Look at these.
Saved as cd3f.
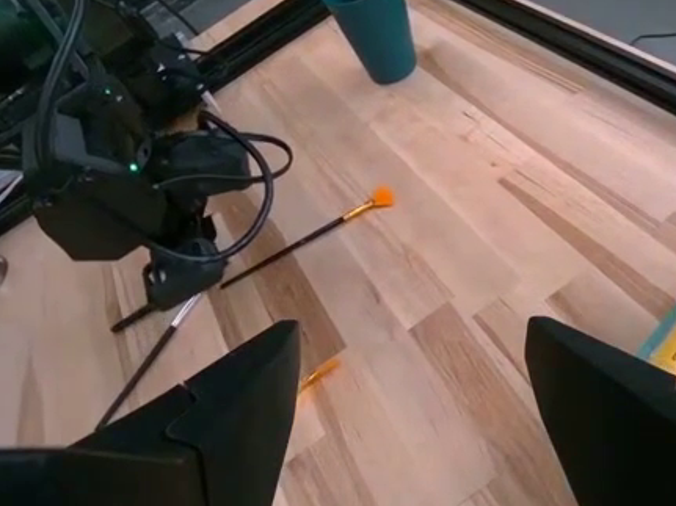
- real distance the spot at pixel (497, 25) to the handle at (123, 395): 52 centimetres.
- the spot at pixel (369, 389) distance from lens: 36 centimetres.
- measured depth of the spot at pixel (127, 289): 53 centimetres.
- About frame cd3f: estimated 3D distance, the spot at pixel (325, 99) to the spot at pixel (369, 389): 35 centimetres.
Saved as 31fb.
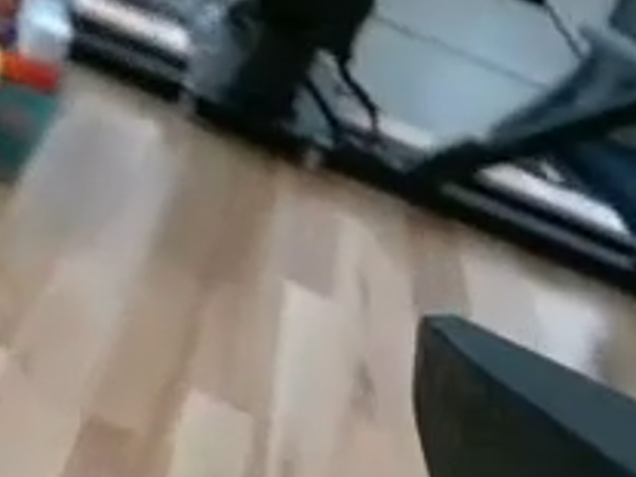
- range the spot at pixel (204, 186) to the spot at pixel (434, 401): 60 centimetres.
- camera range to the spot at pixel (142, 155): 70 centimetres.
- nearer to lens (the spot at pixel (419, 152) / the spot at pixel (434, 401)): The spot at pixel (434, 401).
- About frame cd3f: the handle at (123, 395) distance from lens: 45 centimetres.
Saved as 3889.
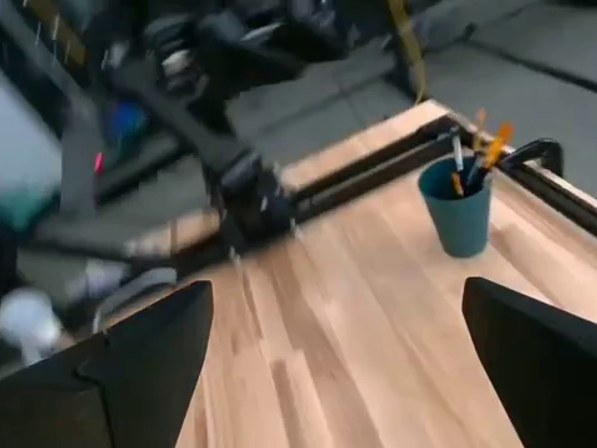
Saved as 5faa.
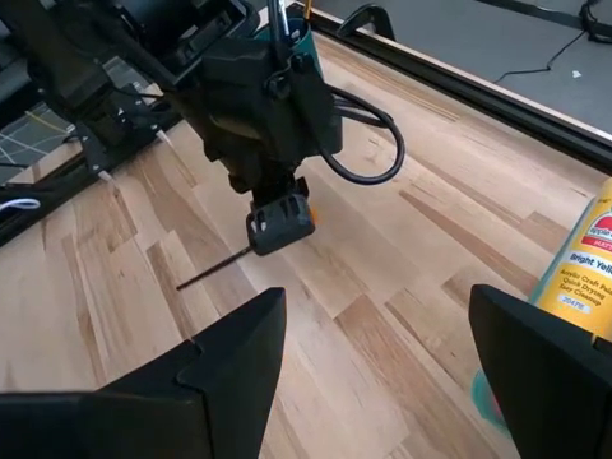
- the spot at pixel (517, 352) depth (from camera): 8 centimetres.
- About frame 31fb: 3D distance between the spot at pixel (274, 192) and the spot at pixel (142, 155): 10 centimetres.
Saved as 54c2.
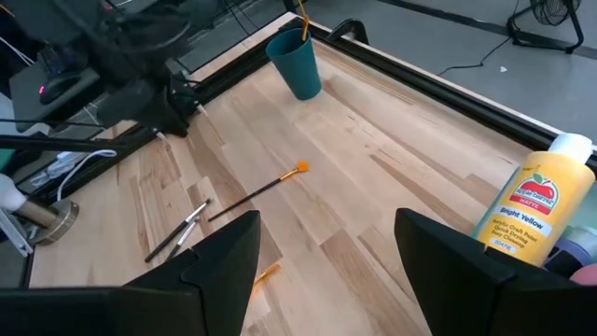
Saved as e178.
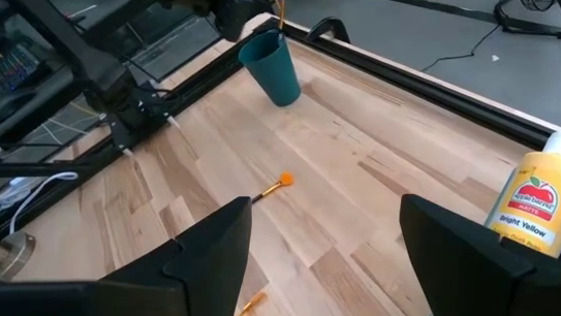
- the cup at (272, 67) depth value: 52 centimetres.
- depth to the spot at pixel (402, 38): 200 centimetres.
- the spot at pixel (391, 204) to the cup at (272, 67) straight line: 28 centimetres.
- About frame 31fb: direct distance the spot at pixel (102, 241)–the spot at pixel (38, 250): 5 centimetres.
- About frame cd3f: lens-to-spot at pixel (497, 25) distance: 54 centimetres.
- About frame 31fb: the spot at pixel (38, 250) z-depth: 54 centimetres.
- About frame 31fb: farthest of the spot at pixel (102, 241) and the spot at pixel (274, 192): The spot at pixel (274, 192).
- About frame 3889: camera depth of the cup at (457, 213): 44 centimetres.
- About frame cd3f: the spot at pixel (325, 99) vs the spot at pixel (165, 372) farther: The spot at pixel (325, 99).
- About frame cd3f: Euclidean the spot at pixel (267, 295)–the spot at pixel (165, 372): 11 centimetres.
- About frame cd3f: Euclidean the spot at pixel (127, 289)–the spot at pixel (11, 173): 30 centimetres.
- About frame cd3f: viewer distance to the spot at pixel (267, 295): 45 centimetres.
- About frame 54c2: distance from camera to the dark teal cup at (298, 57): 50 centimetres.
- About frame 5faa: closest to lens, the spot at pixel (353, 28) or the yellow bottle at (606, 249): The yellow bottle at (606, 249).
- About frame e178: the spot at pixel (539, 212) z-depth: 23 centimetres.
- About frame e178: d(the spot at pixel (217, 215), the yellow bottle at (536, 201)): 25 centimetres.
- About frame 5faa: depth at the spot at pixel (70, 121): 63 centimetres.
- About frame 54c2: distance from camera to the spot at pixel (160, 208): 53 centimetres.
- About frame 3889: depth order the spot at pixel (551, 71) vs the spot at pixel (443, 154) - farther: The spot at pixel (551, 71).
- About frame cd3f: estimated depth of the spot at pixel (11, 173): 69 centimetres.
